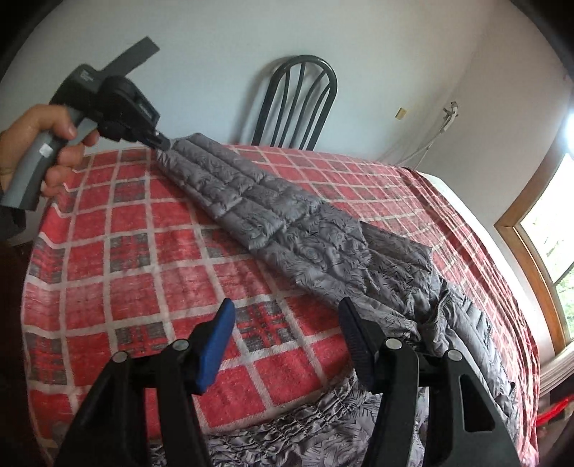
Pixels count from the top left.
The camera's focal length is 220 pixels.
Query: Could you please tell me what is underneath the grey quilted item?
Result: A red plaid cloth
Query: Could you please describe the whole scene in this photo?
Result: A grey quilted garment is spread over a red plaid cloth, with one end held by a black hand-held gripper at the left. Another pair of black gripper jaws is visible along the bottom edge. A black chair stands against a pale wall in the background, and there is a wood-framed window on the right.
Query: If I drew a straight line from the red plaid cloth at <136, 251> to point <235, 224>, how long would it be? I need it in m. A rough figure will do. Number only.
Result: 0.10
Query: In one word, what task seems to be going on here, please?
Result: Folding
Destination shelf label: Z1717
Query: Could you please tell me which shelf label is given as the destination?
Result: Z1717
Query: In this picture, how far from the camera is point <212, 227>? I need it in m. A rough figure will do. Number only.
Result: 0.22
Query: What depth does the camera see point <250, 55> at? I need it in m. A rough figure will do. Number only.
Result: 0.59
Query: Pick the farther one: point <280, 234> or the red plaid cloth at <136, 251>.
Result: point <280, 234>
